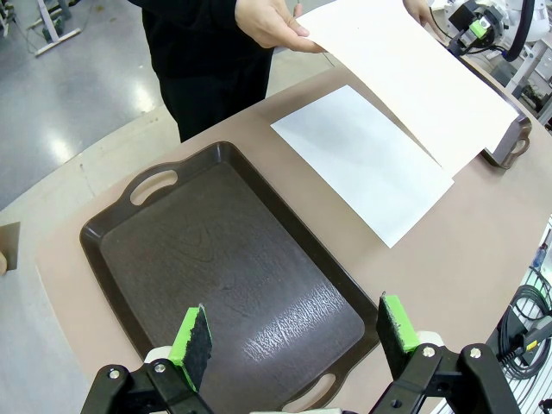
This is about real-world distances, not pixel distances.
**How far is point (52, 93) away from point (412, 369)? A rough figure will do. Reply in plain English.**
Estimated: 8 ft.

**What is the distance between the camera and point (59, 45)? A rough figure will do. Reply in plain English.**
6 ft, roughly.

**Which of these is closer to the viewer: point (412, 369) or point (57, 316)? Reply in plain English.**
Point (412, 369) is nearer.

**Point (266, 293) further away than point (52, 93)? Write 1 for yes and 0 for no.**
0

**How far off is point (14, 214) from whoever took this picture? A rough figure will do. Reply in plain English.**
4 ft from the camera.

